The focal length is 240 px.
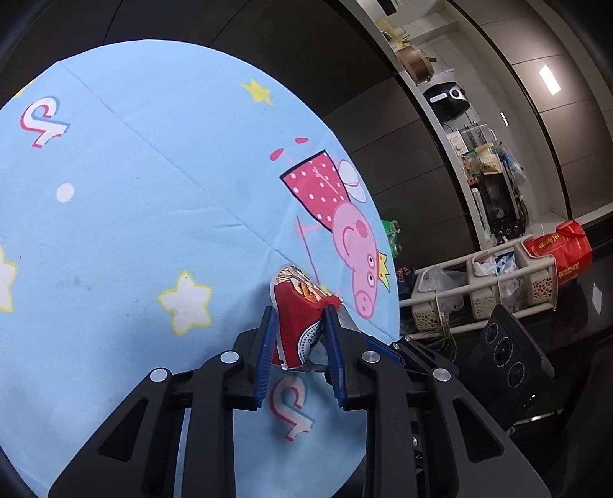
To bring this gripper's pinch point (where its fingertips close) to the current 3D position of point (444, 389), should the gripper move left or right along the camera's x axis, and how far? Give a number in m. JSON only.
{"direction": "right", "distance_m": 0.047}

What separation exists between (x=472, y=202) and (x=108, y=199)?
4.759 feet

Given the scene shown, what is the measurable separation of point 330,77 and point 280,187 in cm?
107.5

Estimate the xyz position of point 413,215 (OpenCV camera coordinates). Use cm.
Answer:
(67.9, -25.7, 129.0)

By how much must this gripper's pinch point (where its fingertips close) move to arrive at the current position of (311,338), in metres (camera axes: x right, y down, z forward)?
(0.006, 0.008, -0.011)

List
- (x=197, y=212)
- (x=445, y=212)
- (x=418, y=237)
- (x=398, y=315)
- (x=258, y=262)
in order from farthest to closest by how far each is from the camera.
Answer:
(x=418, y=237) → (x=445, y=212) → (x=398, y=315) → (x=258, y=262) → (x=197, y=212)

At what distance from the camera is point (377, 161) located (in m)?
1.302

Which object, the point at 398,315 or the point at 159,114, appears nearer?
the point at 159,114

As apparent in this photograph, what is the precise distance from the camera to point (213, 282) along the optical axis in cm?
15.5

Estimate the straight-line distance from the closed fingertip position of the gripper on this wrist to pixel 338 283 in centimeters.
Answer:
13.3

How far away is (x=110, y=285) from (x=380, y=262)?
339mm

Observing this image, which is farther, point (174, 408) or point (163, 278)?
point (163, 278)

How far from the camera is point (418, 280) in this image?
108.9 cm

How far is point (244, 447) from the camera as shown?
0.127 metres

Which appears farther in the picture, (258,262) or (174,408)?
(258,262)

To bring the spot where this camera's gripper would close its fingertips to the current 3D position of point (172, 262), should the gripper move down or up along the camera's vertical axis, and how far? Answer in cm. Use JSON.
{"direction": "up", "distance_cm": 3.1}

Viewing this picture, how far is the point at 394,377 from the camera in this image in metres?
0.067

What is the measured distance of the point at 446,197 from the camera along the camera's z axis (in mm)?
1131

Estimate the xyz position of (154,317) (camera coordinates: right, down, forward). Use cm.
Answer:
(-8.7, 3.6, 11.8)

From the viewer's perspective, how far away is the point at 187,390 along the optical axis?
0.211ft

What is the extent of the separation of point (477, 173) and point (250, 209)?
1.498 metres

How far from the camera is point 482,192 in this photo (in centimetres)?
116.6

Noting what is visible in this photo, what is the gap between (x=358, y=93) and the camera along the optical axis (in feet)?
3.838

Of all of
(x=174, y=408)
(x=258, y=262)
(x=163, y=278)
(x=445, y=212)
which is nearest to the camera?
(x=174, y=408)

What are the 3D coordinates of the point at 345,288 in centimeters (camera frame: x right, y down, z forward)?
(5.1, 3.5, 26.6)

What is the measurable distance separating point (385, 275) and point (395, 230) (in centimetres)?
87.5

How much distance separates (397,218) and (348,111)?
0.756m
